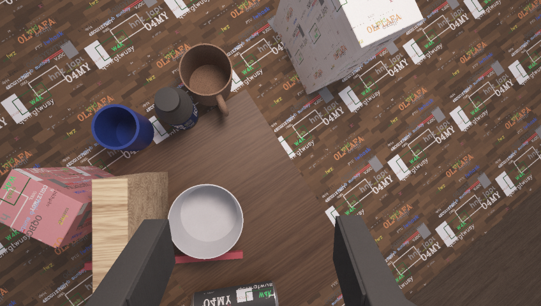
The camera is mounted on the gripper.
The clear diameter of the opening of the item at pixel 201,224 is 10.6 centimetres.
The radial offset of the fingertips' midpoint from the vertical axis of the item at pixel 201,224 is 7.0 centimetres.
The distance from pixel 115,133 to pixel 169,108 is 17.3 centimetres.
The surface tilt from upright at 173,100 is 90 deg.
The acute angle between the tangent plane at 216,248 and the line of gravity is 6 deg.
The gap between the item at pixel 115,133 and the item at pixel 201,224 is 9.6 centimetres.
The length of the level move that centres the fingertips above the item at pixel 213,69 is 17.0 centimetres.
